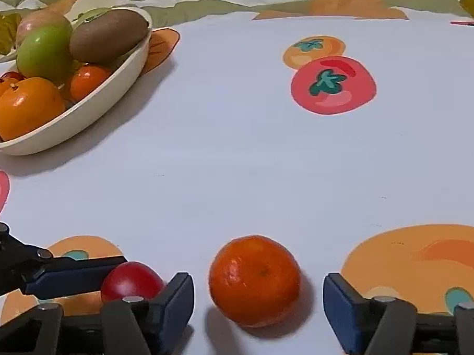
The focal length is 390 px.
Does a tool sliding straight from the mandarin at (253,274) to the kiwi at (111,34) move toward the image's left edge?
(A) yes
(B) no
A

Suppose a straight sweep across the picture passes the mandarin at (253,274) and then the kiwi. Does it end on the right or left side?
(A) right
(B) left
B

